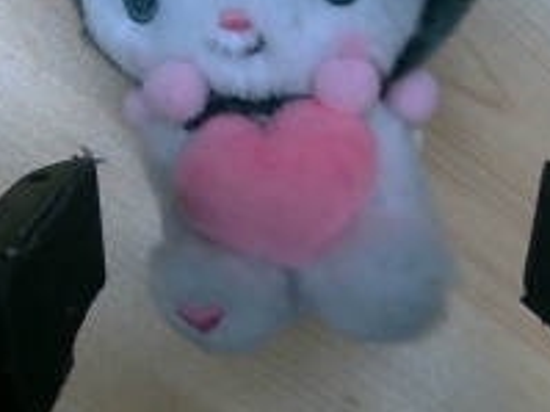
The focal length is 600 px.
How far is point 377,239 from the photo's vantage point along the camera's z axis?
0.09 meters

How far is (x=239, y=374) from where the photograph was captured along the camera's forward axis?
152mm

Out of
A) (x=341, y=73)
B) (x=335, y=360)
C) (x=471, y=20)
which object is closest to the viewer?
(x=341, y=73)

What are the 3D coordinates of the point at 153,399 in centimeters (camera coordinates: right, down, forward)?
(-3.1, 4.9, 15.4)

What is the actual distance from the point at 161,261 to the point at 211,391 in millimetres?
66

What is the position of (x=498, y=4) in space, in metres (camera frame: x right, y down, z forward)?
(0.049, -0.044, 0.129)

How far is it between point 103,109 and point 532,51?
0.10m

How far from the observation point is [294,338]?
14.9cm

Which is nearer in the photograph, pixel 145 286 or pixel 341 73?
pixel 341 73

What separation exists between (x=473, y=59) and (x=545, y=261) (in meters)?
0.06

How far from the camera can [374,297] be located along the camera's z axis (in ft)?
0.30

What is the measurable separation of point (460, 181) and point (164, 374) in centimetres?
8.6

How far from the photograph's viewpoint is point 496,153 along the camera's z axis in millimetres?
137

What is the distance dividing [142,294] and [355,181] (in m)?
0.08

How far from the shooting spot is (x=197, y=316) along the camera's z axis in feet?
0.32

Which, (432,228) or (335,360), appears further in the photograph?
(335,360)

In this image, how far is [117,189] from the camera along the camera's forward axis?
0.14 meters

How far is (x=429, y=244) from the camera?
0.305ft

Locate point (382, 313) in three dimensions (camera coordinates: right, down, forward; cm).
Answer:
(1.6, 1.6, 9.3)

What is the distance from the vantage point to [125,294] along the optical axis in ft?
0.48

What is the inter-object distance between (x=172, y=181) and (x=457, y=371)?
94 mm

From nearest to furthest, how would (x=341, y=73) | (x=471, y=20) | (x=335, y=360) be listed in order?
(x=341, y=73), (x=471, y=20), (x=335, y=360)

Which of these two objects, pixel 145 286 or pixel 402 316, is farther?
pixel 145 286
